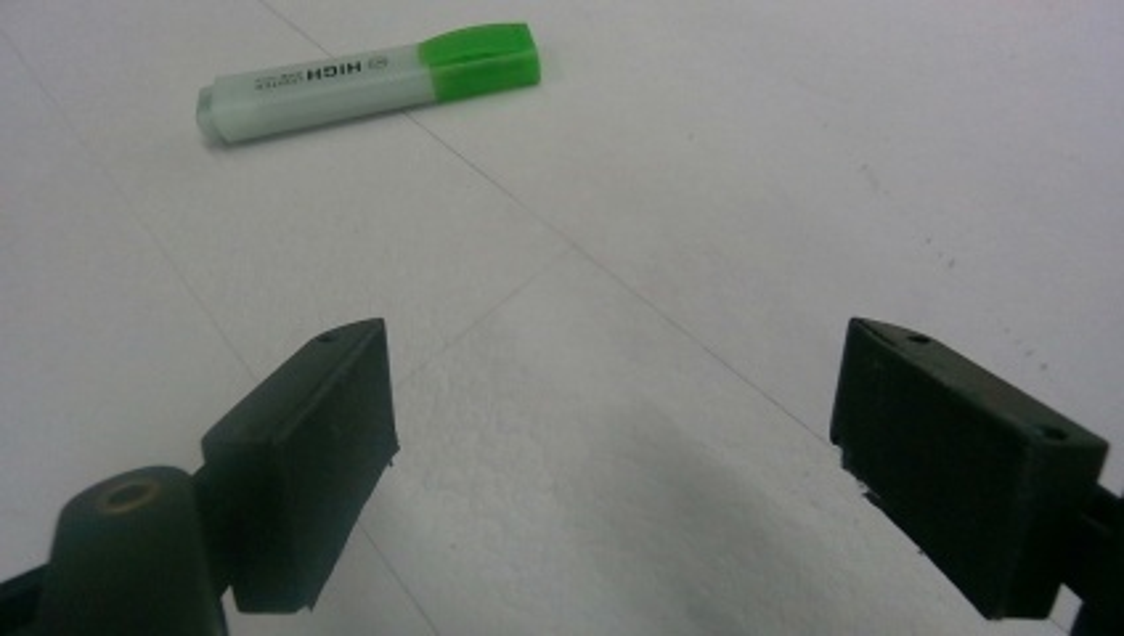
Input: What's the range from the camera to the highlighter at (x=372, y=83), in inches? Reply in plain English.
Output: The camera sees the highlighter at (x=372, y=83) at a depth of 7.9 inches.
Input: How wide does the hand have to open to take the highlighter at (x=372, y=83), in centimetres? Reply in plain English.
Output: To fit around the highlighter at (x=372, y=83), the fingers should spread 2.3 centimetres.
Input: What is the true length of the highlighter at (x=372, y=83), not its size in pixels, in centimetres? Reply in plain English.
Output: At its longest, the highlighter at (x=372, y=83) measures roughly 12.0 centimetres.
